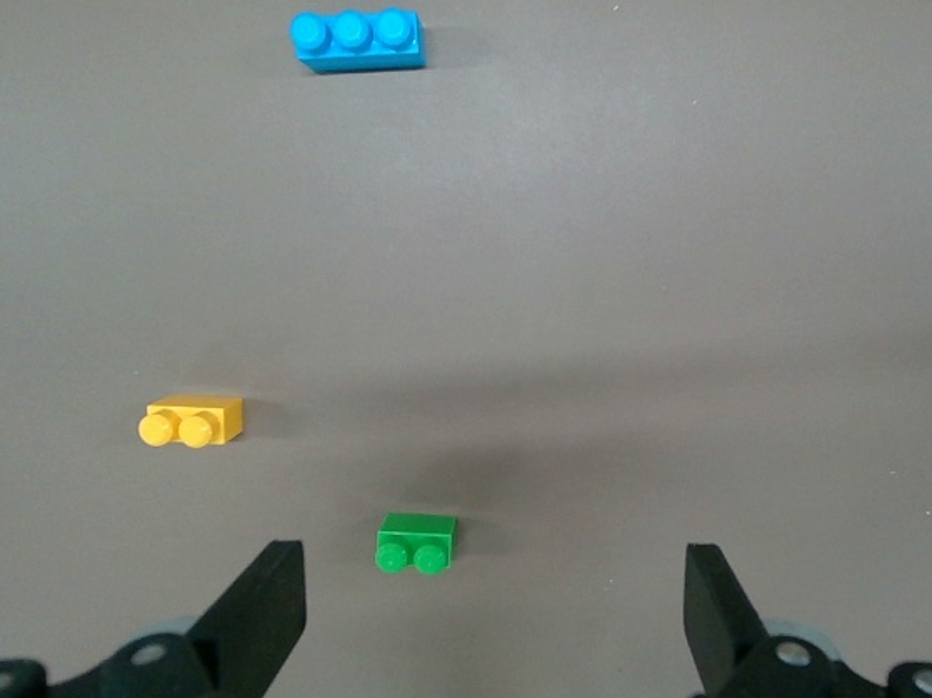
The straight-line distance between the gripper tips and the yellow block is 17.3 in.
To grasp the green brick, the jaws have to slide left.
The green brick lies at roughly 21.4 in from the camera.
